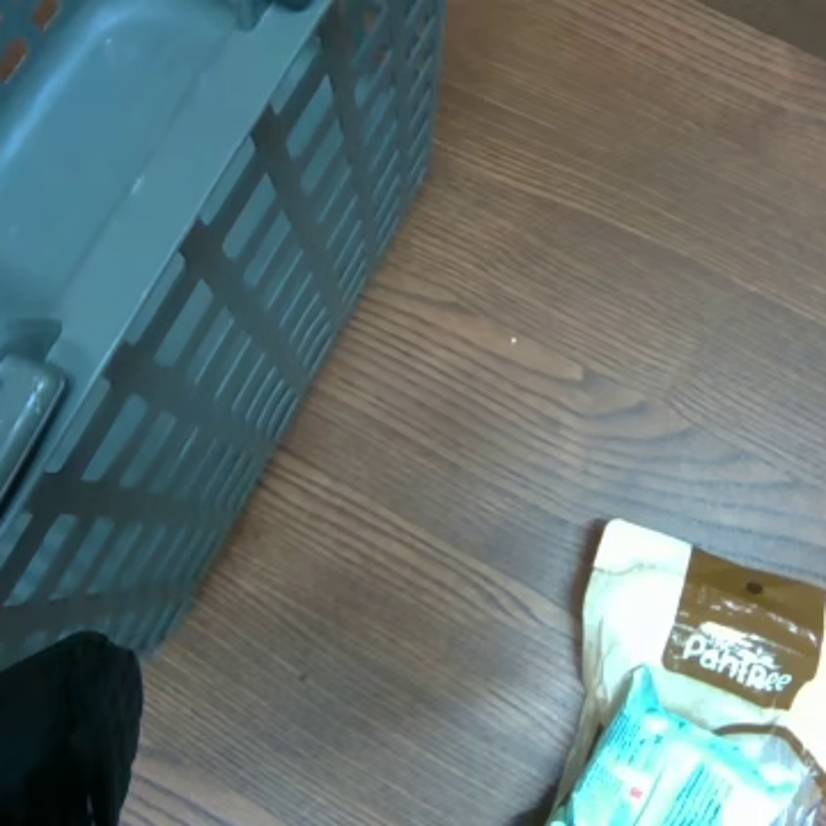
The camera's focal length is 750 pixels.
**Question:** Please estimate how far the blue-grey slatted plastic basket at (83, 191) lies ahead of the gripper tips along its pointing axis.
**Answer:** 36.9 cm

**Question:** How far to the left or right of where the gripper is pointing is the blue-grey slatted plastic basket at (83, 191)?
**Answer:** Left 23.3 cm

